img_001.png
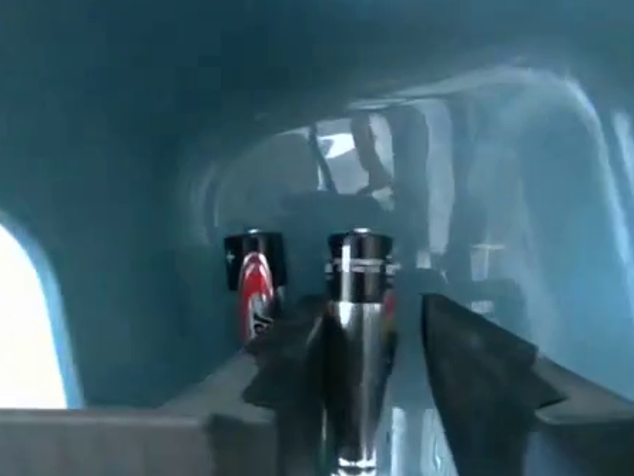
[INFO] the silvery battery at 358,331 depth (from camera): 91 mm
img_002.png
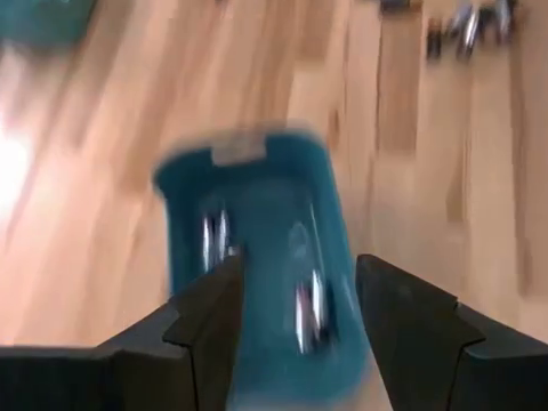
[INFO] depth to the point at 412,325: 74 mm
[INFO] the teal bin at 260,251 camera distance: 338 mm
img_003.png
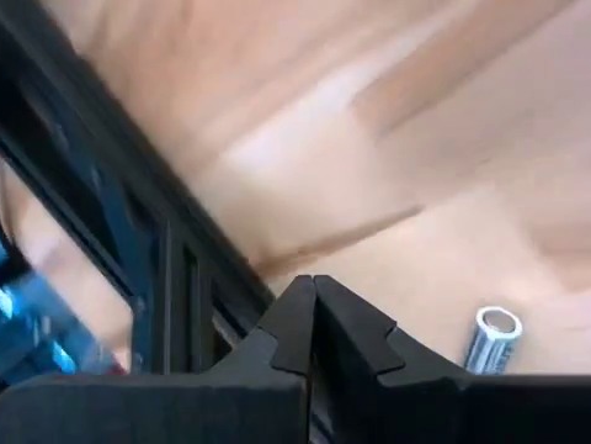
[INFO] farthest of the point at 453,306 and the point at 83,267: the point at 83,267
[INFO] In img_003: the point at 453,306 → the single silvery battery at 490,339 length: 16 mm
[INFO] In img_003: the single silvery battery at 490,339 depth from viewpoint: 137 mm
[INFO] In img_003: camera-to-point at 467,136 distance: 113 mm
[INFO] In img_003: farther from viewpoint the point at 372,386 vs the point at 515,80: the point at 515,80
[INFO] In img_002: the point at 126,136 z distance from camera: 402 mm
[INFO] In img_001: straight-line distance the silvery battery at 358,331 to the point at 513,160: 60 mm
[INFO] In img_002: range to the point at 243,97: 401 mm
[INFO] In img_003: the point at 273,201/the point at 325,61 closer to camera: the point at 325,61
